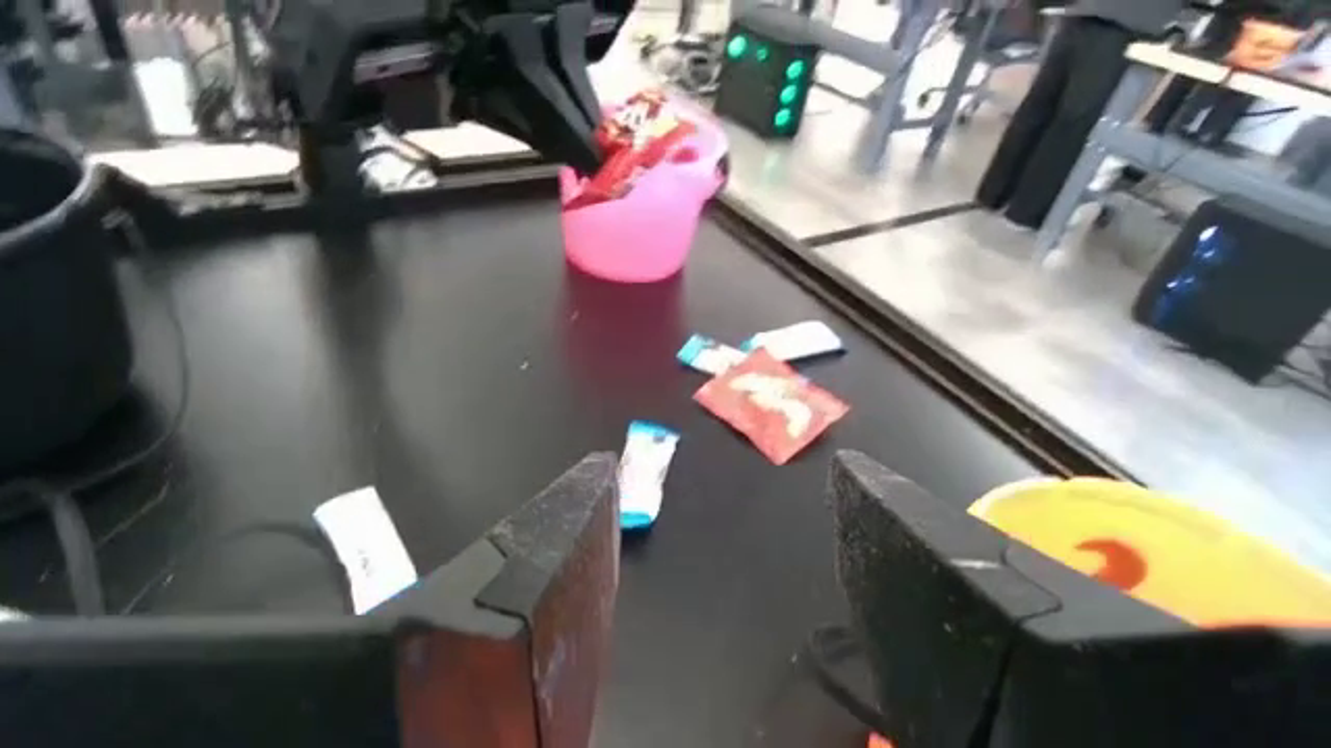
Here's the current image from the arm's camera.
* **true width of the red packet seen at column 760, row 395:** 8.1 centimetres
* **the red packet seen at column 760, row 395 depth:** 48.6 centimetres
